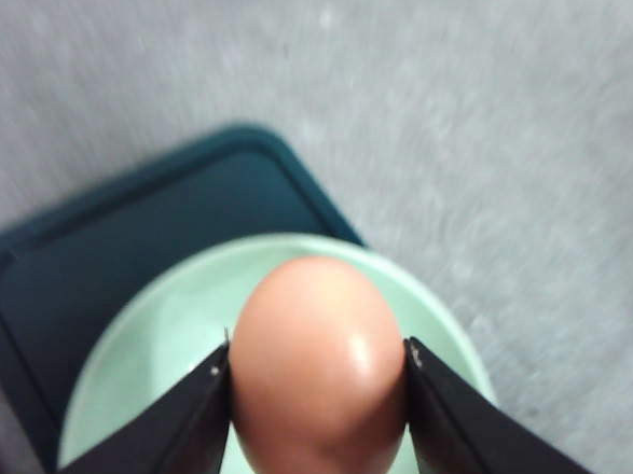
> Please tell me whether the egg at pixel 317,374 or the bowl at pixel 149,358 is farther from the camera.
the bowl
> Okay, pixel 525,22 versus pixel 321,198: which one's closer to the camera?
pixel 321,198
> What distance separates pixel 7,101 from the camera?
10.2 inches
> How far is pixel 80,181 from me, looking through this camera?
9.7 inches
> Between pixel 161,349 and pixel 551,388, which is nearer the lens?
pixel 161,349
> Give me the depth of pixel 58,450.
7.7 inches
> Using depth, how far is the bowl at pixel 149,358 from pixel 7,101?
6.8 inches
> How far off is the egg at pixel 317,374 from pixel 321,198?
6.5 inches
